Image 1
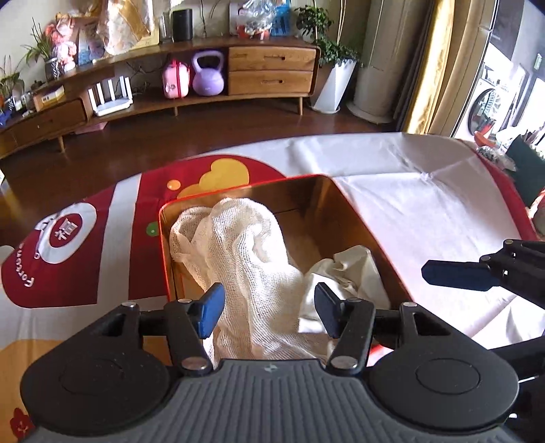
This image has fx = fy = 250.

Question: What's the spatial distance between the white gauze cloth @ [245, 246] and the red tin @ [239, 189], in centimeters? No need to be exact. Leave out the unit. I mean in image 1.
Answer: 7

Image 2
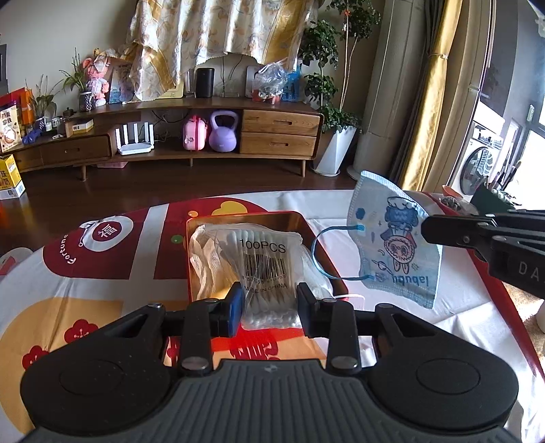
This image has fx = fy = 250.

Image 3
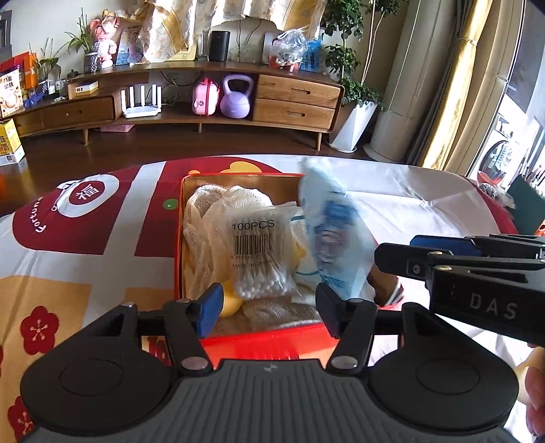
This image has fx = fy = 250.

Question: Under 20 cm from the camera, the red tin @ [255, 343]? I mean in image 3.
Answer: Yes

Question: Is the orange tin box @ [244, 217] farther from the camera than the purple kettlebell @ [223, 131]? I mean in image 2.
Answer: No

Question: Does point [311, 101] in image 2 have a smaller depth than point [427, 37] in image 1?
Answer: No

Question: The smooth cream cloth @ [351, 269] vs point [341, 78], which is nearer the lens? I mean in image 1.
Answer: smooth cream cloth @ [351, 269]

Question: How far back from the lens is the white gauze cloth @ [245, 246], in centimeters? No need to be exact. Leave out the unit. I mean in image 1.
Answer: 20

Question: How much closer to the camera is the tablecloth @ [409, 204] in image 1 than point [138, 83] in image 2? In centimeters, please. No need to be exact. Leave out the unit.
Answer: 95

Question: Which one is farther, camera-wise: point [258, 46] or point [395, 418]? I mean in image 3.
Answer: point [258, 46]

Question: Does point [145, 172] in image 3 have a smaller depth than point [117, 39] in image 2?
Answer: Yes

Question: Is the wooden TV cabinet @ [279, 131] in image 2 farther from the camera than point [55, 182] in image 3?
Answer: Yes

